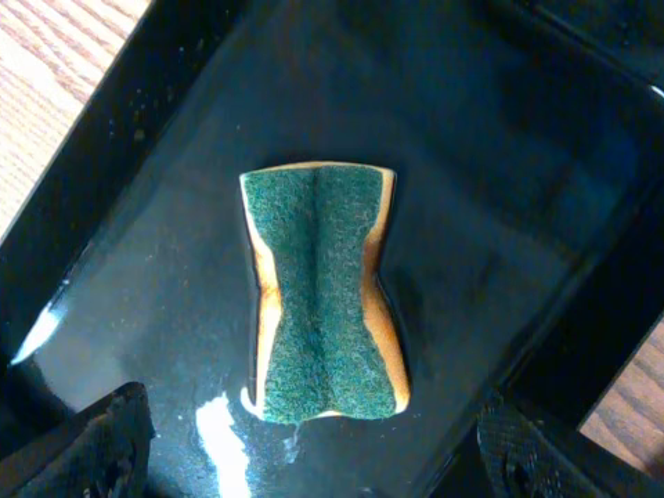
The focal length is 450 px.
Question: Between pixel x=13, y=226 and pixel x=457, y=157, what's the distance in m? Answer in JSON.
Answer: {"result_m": 0.164}

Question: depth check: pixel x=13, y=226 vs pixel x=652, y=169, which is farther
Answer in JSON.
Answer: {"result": "pixel x=652, y=169"}

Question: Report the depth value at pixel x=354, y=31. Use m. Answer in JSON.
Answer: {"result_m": 0.181}

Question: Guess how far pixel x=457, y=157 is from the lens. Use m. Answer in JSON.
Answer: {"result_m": 0.180}

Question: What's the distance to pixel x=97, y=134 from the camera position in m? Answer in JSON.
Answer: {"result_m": 0.158}

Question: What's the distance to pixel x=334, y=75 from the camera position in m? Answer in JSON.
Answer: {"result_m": 0.182}

